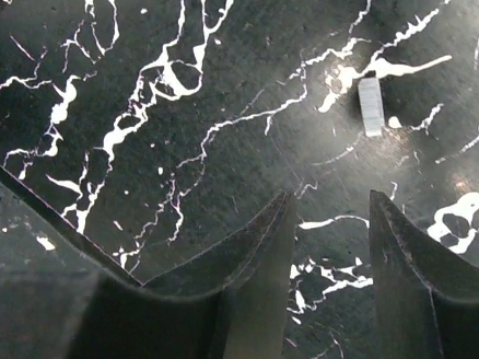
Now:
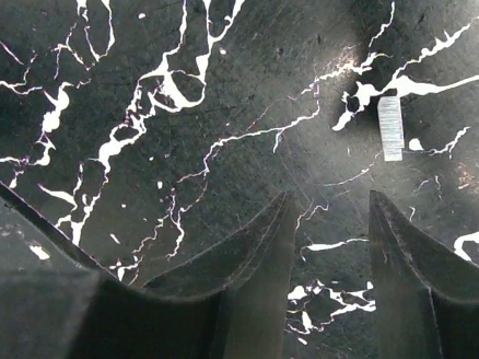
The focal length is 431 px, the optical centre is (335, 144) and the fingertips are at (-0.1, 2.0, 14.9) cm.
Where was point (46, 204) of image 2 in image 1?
[53, 193]
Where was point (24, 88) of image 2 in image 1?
[35, 82]
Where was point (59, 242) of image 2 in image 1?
[65, 232]
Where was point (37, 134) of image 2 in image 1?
[46, 125]
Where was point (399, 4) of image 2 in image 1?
out of view
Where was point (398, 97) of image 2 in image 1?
[377, 78]
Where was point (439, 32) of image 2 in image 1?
[410, 17]
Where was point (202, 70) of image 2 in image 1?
[199, 60]
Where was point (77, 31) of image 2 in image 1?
[84, 27]
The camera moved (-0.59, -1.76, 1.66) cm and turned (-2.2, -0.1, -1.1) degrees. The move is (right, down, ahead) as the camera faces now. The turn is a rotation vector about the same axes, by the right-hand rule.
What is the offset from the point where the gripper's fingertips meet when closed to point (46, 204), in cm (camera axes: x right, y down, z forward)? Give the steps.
In image 1: (53, 193)
Lens distortion: small
With the camera's turn undone = (53, 193) rotated by (2.2, 0.1, 1.1) degrees = (54, 171)
Shift in y = 171 - 204 = -33 px
Pixels from centre = 171 - 144 = 27 px
Depth = (focal length · move down - pixels from centre · move ahead) / shift = (431 · (-1.76) - 27 · 1.66) / (-33) = (-758.56 - 44.82) / (-33) = -803.38 / (-33) = 24.3 cm
Right of the camera ≈ -16.5 cm
Down from the camera ≈ 3.4 cm
From the fingertips = (right, down, depth) - fingertips = (-16.5, 3.4, 24.3) - (-0.1, 2.0, 14.9) = (-16.4, 1.4, 9.4) cm
Between the fingers? no
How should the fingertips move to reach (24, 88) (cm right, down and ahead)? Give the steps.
In image 1: (35, 82)
Lens distortion: small
With the camera's turn undone = (35, 82) rotated by (2.2, 0.1, 1.1) degrees = (36, 59)
Shift in y = 59 - 88 = -29 px
Pixels from centre = 59 - 144 = -85 px
Depth = (focal length · move down - pixels from centre · move ahead) / shift = (431 · (-1.76) - (-85) · 1.66) / (-29) = (-758.56 - (-141.1)) / (-29) = -617.46 / (-29) = 21.3 cm
Right of the camera ≈ -15.6 cm
Down from the camera ≈ -2.8 cm
From the fingertips = (right, down, depth) - fingertips = (-15.6, -2.8, 21.3) - (-0.1, 2.0, 14.9) = (-15.5, -4.8, 6.4) cm
Between the fingers? no
